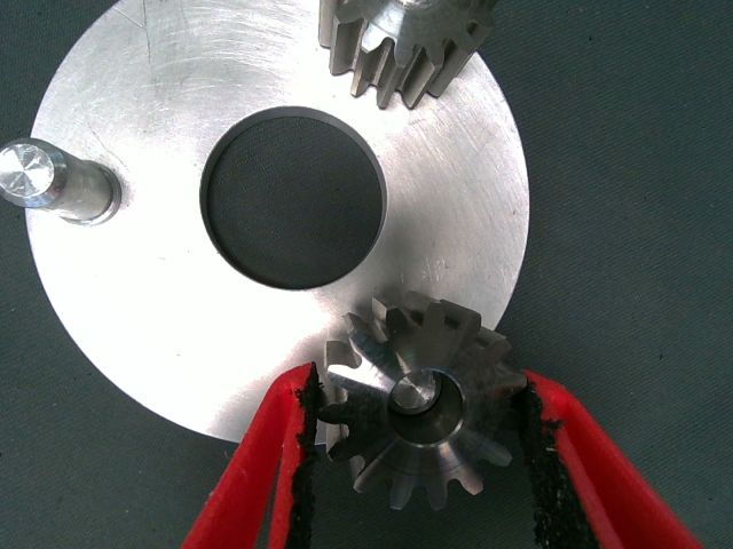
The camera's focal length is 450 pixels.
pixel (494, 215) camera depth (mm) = 130
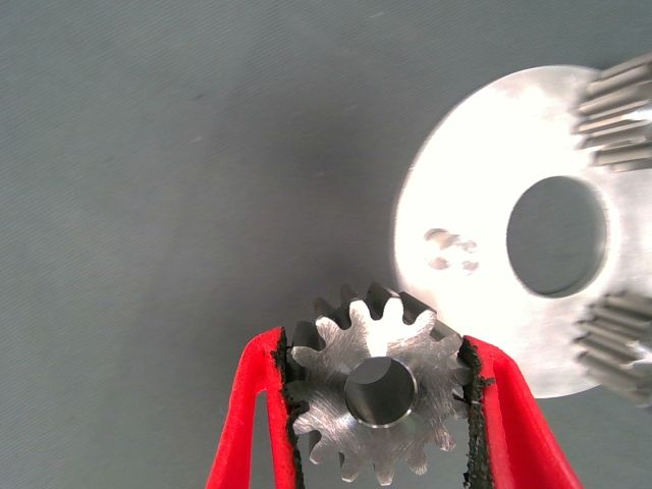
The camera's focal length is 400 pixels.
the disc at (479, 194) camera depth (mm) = 154
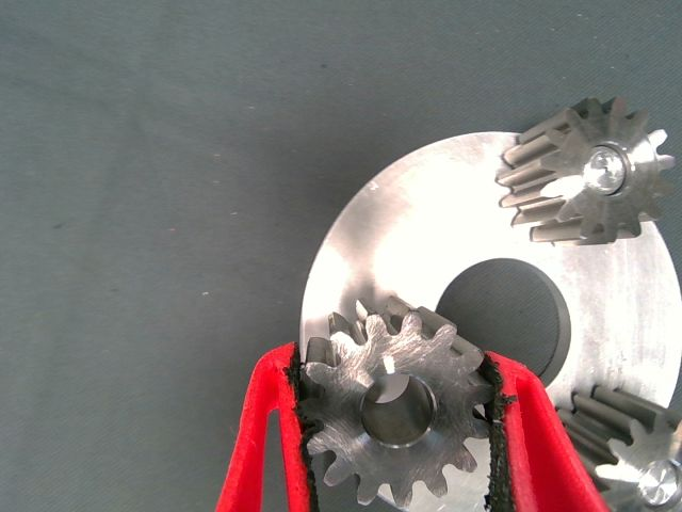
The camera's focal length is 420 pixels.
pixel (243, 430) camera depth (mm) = 74
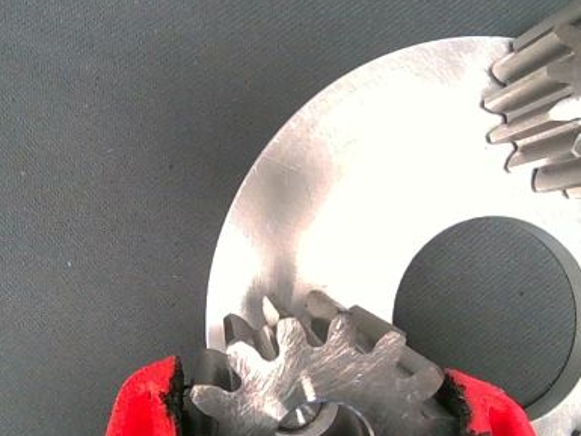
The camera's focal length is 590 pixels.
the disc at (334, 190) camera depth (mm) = 136
